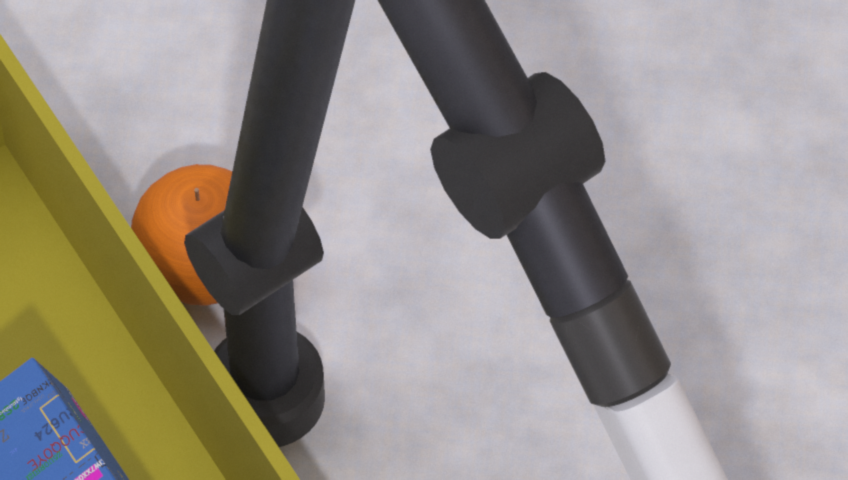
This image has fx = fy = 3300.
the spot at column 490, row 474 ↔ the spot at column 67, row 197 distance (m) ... 0.30
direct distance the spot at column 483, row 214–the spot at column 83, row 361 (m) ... 0.57
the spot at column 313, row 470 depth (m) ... 1.91
